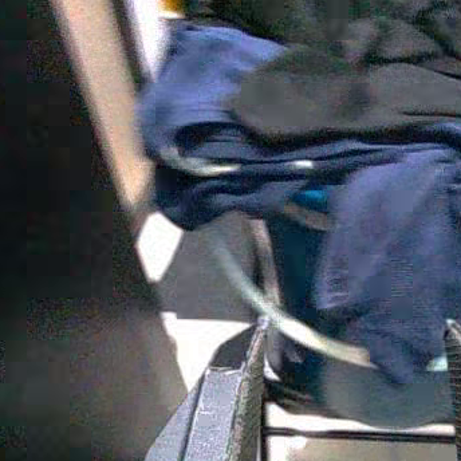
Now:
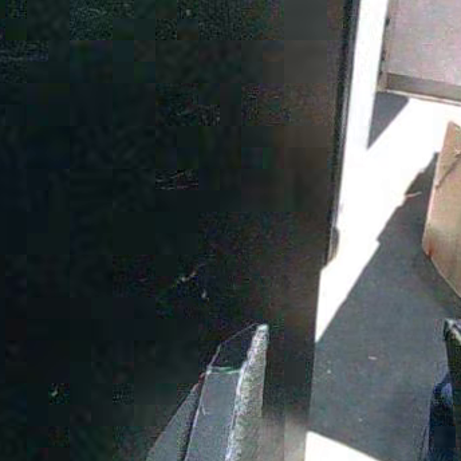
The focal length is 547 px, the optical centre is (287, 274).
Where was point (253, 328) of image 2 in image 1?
on the gripper
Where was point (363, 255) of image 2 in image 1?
hidden
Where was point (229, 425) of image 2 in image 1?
on the gripper
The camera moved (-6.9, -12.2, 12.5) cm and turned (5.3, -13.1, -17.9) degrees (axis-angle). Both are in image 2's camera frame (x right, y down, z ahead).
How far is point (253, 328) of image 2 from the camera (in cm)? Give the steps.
Same point in image 1: it moves with the camera, so can't triangulate
Estimated depth ~ 10.9 cm
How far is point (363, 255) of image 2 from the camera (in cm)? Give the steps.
Same point in image 1: hidden, so can't triangulate
Estimated depth ~ 129.7 cm
